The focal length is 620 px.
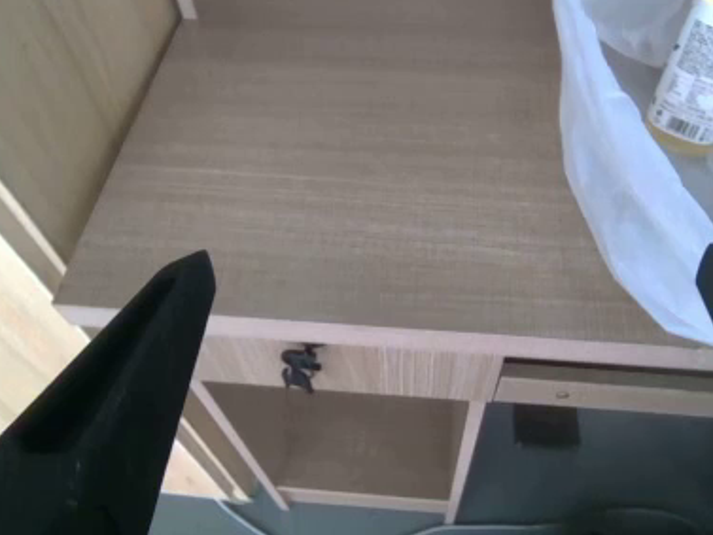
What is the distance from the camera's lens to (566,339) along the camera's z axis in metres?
0.401

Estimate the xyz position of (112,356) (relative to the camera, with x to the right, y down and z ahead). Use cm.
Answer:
(-3.8, 1.4, 10.1)

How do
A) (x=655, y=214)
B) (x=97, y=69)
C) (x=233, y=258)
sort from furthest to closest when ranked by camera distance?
(x=97, y=69), (x=233, y=258), (x=655, y=214)

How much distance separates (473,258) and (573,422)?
2.540ft

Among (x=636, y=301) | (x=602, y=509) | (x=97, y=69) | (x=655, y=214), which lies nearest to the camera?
(x=655, y=214)

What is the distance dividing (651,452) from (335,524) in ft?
1.850

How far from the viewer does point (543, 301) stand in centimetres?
41.9

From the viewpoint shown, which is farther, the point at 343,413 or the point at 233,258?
the point at 343,413

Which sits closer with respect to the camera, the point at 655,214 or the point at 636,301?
the point at 655,214

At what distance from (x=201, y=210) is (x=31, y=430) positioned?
408 millimetres

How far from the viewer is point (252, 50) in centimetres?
59.5

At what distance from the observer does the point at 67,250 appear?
0.487 metres

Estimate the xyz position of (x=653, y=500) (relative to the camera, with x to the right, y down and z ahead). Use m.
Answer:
(0.506, 0.395, 1.008)

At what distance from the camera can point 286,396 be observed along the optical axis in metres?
0.983

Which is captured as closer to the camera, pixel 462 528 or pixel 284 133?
pixel 284 133

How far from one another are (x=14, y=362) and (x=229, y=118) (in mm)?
319

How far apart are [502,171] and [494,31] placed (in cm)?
18.6

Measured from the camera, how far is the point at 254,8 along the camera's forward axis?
0.634m

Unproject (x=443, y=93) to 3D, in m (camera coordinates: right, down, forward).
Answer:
(0.078, -0.151, 0.551)

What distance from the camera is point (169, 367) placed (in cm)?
11.0

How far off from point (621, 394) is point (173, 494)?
833mm

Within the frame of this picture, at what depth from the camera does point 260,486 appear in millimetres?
1067

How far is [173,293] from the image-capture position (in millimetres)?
115
